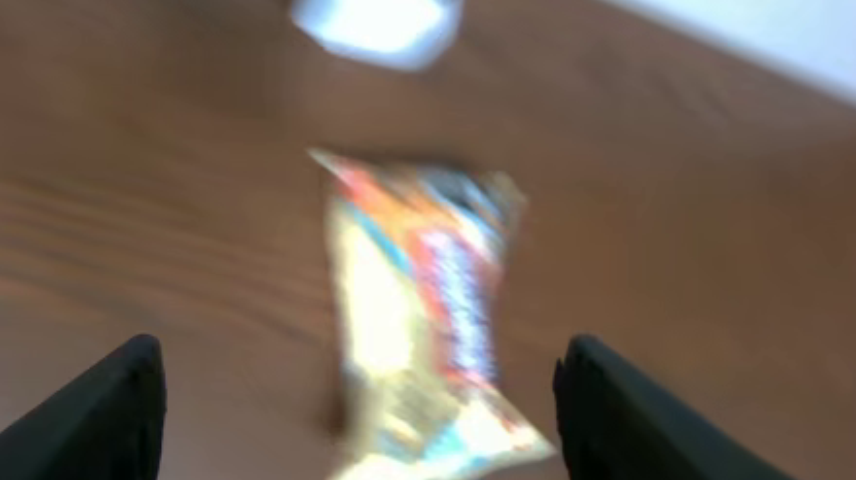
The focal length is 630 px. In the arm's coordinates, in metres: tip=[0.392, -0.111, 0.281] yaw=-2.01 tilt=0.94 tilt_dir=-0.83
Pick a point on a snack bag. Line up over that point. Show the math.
Snack bag: at (421, 218)
Spot straight below the gripper: (106, 390)
Error right in the picture ≈ 0.164 m
Error up in the picture ≈ 0.104 m
Picture right, in the arm's axes = (cos(yaw), sin(yaw)) = (cos(-2.01), sin(-2.01)) = (-0.425, -0.905)
Picture up, in the arm's axes = (-sin(yaw), cos(yaw)) = (0.905, -0.425)
Move = error right · picture right + error up · picture up = 0.164 · (-0.425, -0.905) + 0.104 · (0.905, -0.425) = (0.024, -0.193) m
Goal = tip + move = (0.392, -0.111) + (0.024, -0.193) = (0.416, -0.304) m
Distance to move = √(0.024² + (-0.193)²) = 0.194 m
Lined up to begin with (within 0.02 m)? 0.194 ≥ 0.02, so no
